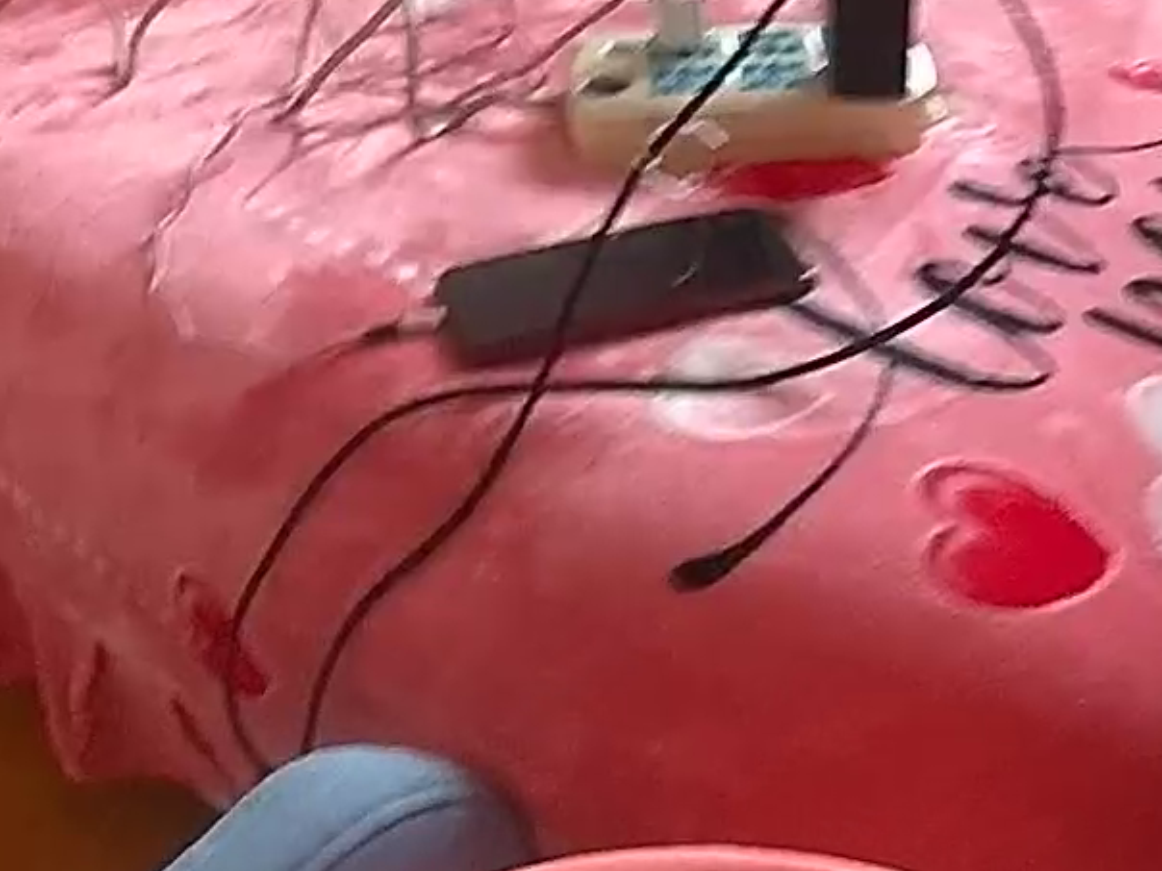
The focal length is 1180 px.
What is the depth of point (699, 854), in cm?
24.1
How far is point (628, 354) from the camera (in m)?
0.40
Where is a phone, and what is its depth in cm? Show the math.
Location: (712, 264)
Opposite edges: (440, 323), (796, 249)
Span in the image = √((796 - 440)² + (323 - 249)²) = 364 px
Actual span ≈ 13.9 cm
Distance = focal length × actual span / span in the image = 1180 × 13.9 / 364 = 45.1 cm
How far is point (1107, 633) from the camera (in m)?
0.29
